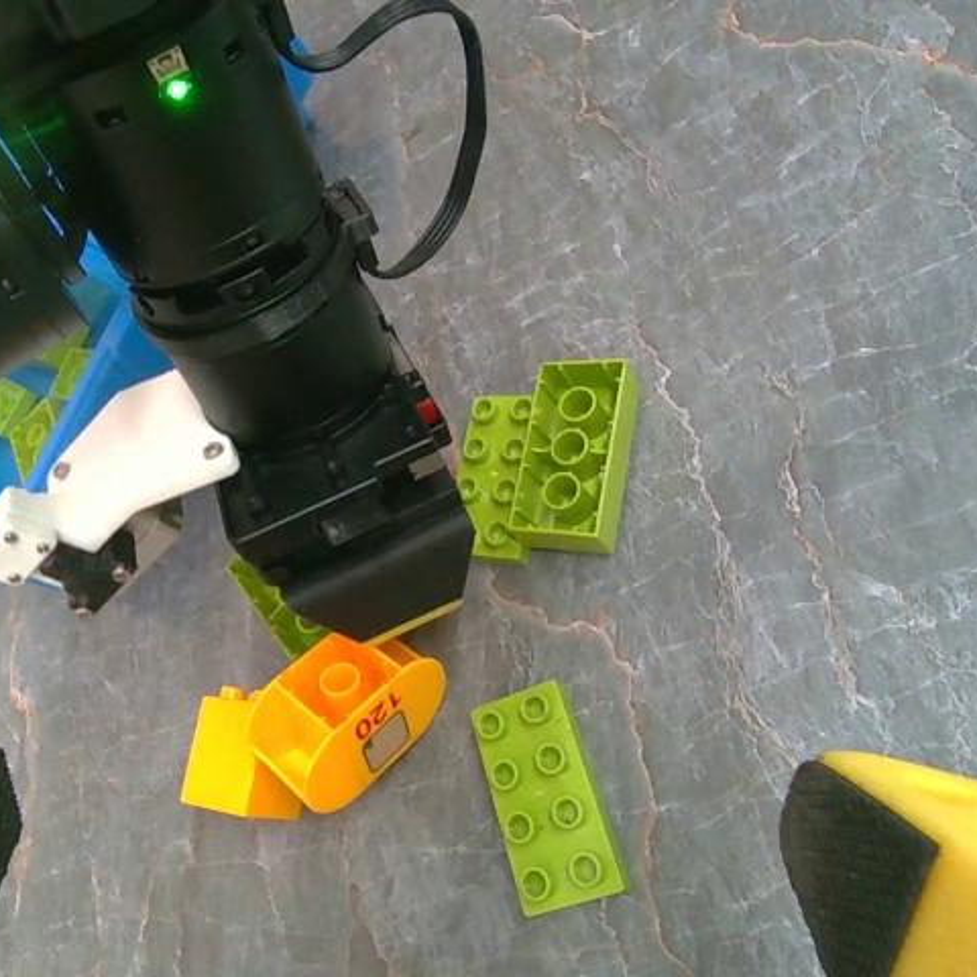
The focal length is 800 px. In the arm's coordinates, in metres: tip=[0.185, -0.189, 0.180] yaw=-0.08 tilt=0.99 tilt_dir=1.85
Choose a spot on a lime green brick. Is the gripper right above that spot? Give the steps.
Lime green brick: pixel (566, 859)
Spot straight below the gripper: (700, 835)
Error right in the picture ≈ -0.037 m
Error up in the picture ≈ -0.006 m
Picture right, in the arm's axes = (cos(yaw), sin(yaw)) = (cos(-0.08), sin(-0.08)) = (0.997, -0.080)
Picture up, in the arm's axes = (-sin(yaw), cos(yaw)) = (0.080, 0.997)
Move = error right × picture right + error up × picture up = -0.037 × (0.997, -0.080) + (-0.006) × (0.080, 0.997) = (-0.037, -0.003) m
Goal = tip + move = (0.185, -0.189) + (-0.037, -0.003) = (0.148, -0.192) m
Distance to move = √((-0.037)² + (-0.003)²) = 0.037 m
Lined up (within 0.02 m)? 0.037 ≥ 0.02, so no
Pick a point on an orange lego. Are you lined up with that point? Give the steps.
Orange lego: pixel (349, 707)
Spot straight below the gripper: (700, 835)
Error right in the picture ≈ -0.093 m
Error up in the picture ≈ 0.039 m
Picture right, in the arm's axes = (cos(yaw), sin(yaw)) = (cos(-0.08), sin(-0.08)) = (0.997, -0.080)
Picture up, in the arm's axes = (-sin(yaw), cos(yaw)) = (0.080, 0.997)
Move = error right × picture right + error up × picture up = -0.093 × (0.997, -0.080) + 0.039 × (0.080, 0.997) = (-0.090, 0.046) m
Goal = tip + move = (0.185, -0.189) + (-0.090, 0.046) = (0.095, -0.143) m
Distance to move = √((-0.090)² + 0.046²) = 0.101 m
Lined up (within 0.02 m)? 0.101 ≥ 0.02, so no
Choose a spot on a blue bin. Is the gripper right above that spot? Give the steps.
Blue bin: pixel (127, 361)
Spot straight below the gripper: (700, 835)
Error right in the picture ≈ -0.217 m
Error up in the picture ≈ 0.211 m
Picture right, in the arm's axes = (cos(yaw), sin(yaw)) = (cos(-0.08), sin(-0.08)) = (0.997, -0.080)
Picture up, in the arm's axes = (-sin(yaw), cos(yaw)) = (0.080, 0.997)
Move = error right × picture right + error up × picture up = -0.217 × (0.997, -0.080) + 0.211 × (0.080, 0.997) = (-0.199, 0.228) m
Goal = tip + move = (0.185, -0.189) + (-0.199, 0.228) = (-0.014, 0.039) m
Distance to move = √((-0.199)² + 0.228²) = 0.303 m
Lined up (within 0.02 m)? 0.303 ≥ 0.02, so no
